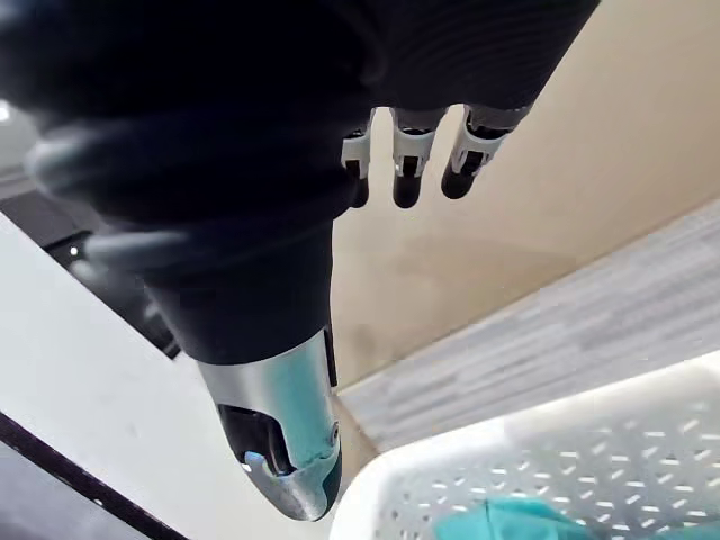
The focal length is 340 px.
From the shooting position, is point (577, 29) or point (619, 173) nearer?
point (577, 29)

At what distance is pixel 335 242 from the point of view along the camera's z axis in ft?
0.58

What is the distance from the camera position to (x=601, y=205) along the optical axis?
147mm

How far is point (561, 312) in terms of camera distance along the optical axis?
17.7 centimetres

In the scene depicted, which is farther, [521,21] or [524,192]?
[524,192]

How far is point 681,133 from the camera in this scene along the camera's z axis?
0.13 metres

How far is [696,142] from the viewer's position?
5.12 inches

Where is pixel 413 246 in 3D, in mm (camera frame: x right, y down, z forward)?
(32, -18, 170)

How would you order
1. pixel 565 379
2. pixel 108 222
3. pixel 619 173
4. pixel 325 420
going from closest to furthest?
pixel 108 222, pixel 325 420, pixel 619 173, pixel 565 379

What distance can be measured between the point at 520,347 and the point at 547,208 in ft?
0.25

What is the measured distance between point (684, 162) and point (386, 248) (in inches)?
4.94

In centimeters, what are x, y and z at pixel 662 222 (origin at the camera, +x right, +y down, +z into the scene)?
(13.4, -2.6, 14.4)

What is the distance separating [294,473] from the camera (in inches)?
2.99

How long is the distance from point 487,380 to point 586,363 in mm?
53

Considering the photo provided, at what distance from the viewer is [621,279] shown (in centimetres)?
16.7

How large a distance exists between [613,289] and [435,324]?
9.0cm

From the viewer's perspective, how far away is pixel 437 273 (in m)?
0.17
